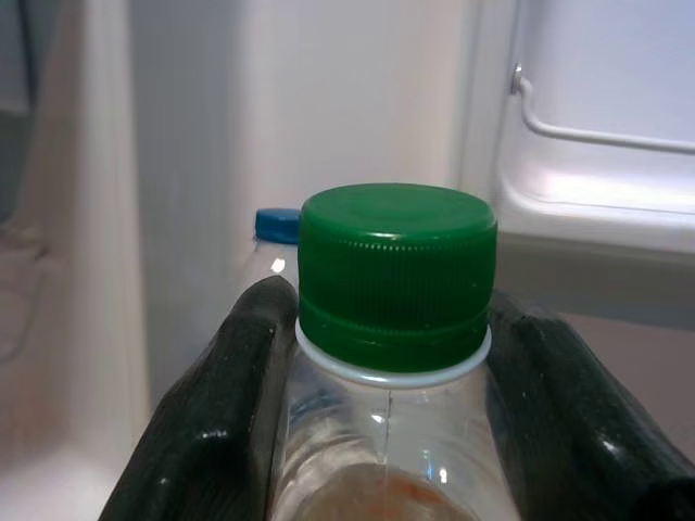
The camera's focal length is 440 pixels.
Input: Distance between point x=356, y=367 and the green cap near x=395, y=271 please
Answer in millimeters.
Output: 18 millimeters
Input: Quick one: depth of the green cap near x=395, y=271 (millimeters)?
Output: 60 millimeters
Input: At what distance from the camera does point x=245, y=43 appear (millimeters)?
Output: 224 millimeters
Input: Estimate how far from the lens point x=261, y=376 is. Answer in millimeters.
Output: 62 millimeters
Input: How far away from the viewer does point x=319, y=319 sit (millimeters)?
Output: 68 millimeters
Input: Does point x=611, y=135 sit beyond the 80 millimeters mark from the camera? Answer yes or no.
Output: yes
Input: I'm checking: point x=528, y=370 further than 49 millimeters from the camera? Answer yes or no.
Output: yes
